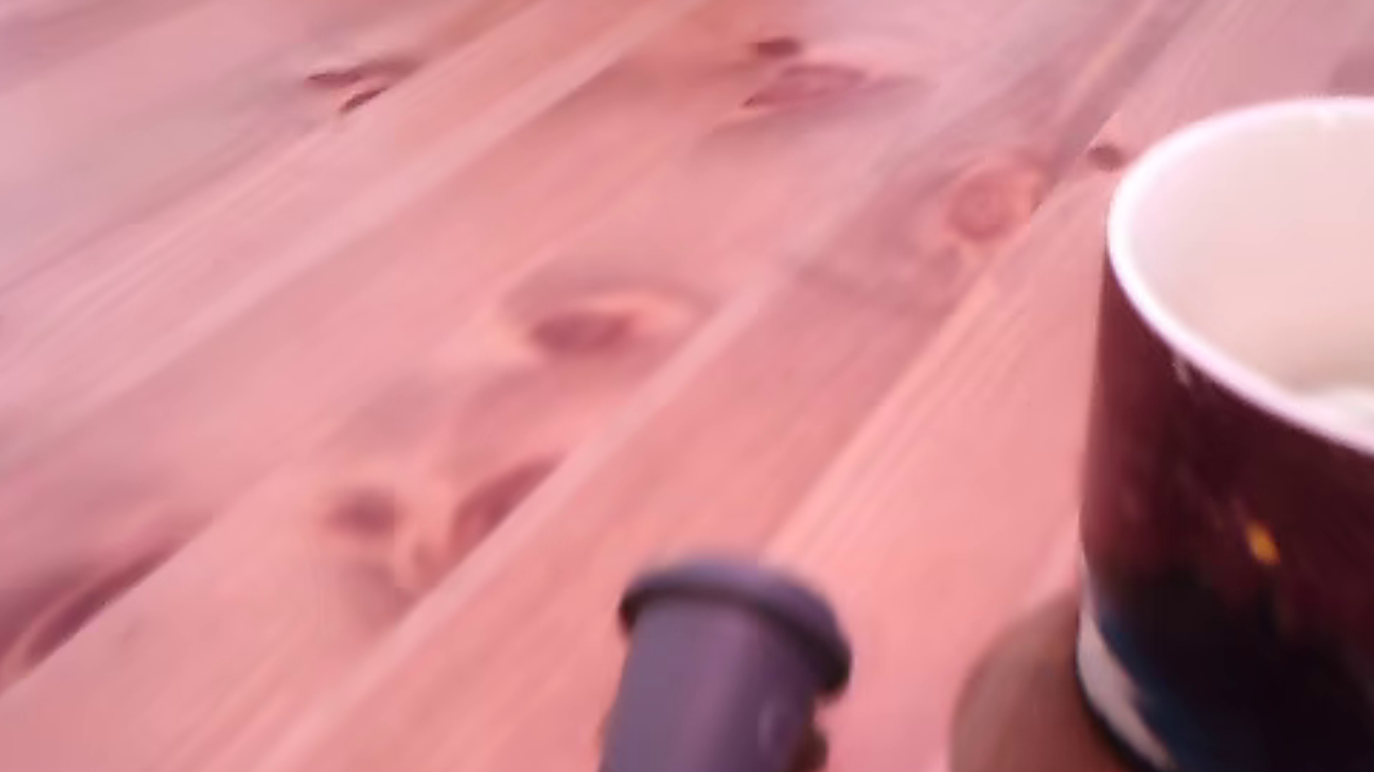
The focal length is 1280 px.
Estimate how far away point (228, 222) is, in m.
0.32
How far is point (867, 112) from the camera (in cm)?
35.5
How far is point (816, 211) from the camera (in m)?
0.32
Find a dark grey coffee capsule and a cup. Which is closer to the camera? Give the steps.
Dark grey coffee capsule: pixel (736, 654), depth ≈ 17.8 cm
Cup: pixel (1372, 512), depth ≈ 13.6 cm
Compare the depths: 13.6 < 17.8
Closer: cup
